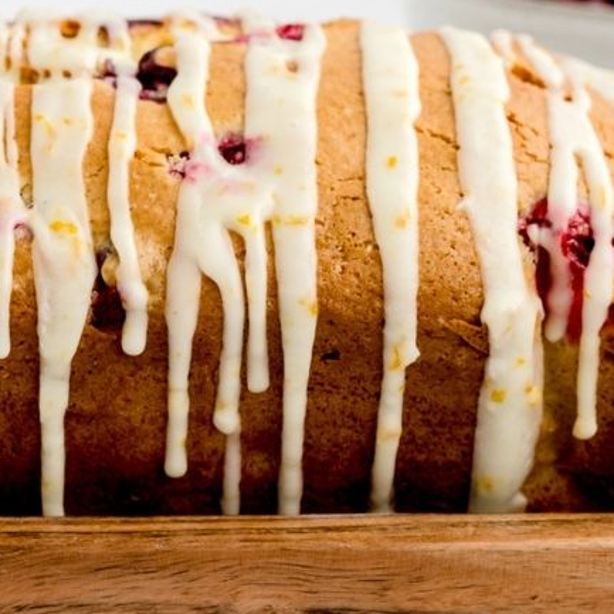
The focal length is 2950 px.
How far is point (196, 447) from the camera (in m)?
0.46
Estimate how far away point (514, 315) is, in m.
0.45
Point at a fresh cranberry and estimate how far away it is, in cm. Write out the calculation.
Location: (569, 251)
Opposite edges: (545, 199), (577, 338)
Size in pixels = sqrt((577 - 545)**2 + (338 - 199)**2) = 143 px
True size ~ 2.2 cm
Distance = focal length * true size / size in pixels = 2950 * 2.2 / 143 = 45.4 cm
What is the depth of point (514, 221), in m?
0.46
